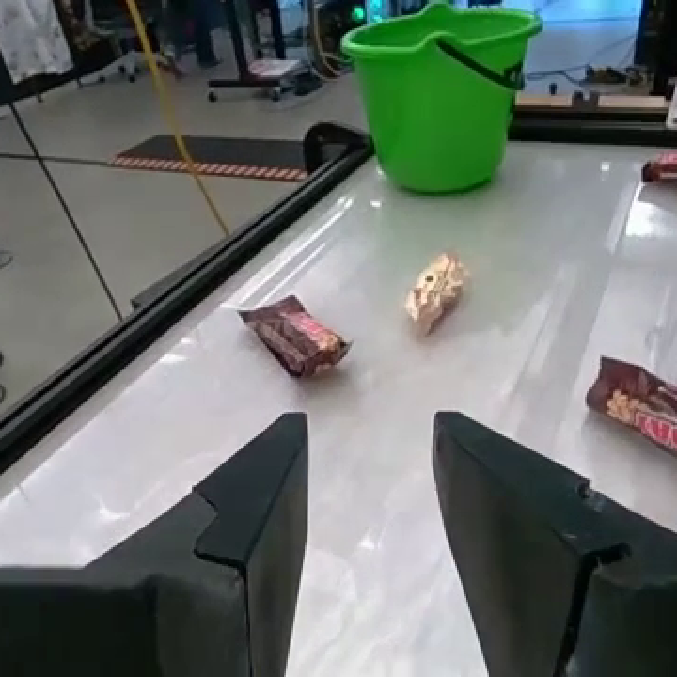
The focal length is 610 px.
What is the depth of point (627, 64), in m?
3.117
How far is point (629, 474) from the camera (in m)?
0.280
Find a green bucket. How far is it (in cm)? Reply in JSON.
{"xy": [437, 59], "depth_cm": 46.6}
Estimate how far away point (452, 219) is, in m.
0.518
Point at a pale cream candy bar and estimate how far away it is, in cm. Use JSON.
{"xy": [433, 298], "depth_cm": 39.5}
